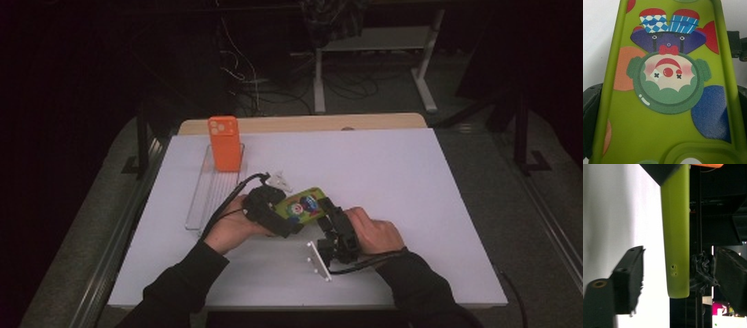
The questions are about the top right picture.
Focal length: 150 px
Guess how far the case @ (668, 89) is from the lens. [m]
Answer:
0.075 m.
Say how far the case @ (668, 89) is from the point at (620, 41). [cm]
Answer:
4.0 cm.
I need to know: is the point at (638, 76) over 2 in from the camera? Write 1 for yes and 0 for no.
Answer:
1
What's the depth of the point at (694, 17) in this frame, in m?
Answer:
0.094 m.
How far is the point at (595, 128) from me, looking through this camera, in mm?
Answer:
65 mm.
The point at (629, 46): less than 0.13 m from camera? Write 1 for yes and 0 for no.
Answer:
1
